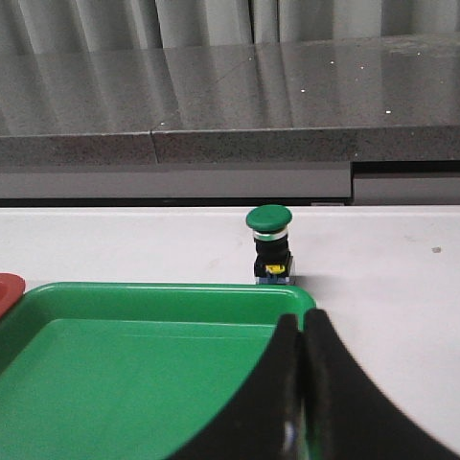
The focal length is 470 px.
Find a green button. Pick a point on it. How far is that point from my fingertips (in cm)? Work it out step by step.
Where the fingertips would meet: pixel (309, 348), depth ≈ 11.7 cm
Green button: pixel (269, 218), depth ≈ 38.4 cm
Ahead = object depth - fingertip depth = 38.4 - 11.7 = 26.7 cm
Right of the fingertips ≈ -2.6 cm
Down from the fingertips ≈ -3.3 cm
Total distance = √(ahead² + right² + down²) = √(26.7² + (-2.6)² + (-3.3)²) = 27.0 cm
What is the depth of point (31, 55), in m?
1.12
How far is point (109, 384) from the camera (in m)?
0.34
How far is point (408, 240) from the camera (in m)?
0.48
